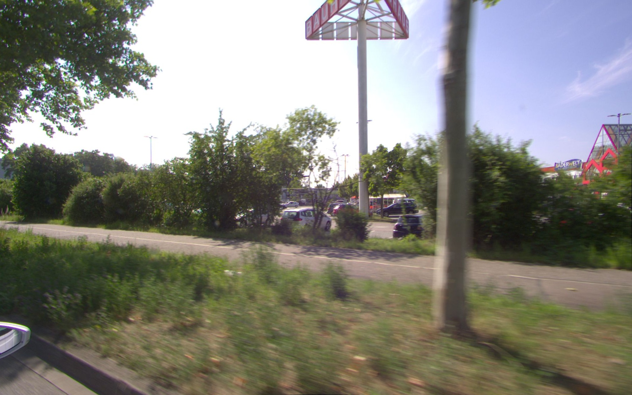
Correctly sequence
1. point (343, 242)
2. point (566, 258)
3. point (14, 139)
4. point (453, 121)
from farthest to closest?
point (14, 139) > point (343, 242) > point (566, 258) > point (453, 121)

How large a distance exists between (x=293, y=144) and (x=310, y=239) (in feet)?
11.4

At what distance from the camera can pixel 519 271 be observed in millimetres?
6779

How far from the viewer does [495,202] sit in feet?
29.0

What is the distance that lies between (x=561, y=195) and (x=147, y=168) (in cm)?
1989

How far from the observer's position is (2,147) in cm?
2260

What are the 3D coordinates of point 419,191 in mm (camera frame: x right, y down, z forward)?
(3254, -382, 10170)

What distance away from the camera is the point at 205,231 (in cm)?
1493

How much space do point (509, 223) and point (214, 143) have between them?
1234cm

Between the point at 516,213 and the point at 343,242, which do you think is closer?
the point at 516,213

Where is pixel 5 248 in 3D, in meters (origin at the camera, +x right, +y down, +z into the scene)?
(-7.60, 1.06, 7.90)

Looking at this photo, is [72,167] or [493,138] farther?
[72,167]

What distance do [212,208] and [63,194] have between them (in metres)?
21.8

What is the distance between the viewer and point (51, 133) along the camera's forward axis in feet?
41.9

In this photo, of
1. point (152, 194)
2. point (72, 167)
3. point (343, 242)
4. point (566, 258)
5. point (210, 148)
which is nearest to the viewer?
point (566, 258)

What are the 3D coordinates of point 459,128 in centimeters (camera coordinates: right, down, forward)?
(131, -66, 296)

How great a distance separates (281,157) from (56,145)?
26.6 metres

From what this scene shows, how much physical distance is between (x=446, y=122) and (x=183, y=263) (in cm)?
621

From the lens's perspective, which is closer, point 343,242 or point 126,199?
point 343,242

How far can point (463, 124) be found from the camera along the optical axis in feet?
9.69

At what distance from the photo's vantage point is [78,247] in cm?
988

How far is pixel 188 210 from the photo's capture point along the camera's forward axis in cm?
1834

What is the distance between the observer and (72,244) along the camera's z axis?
9.96m
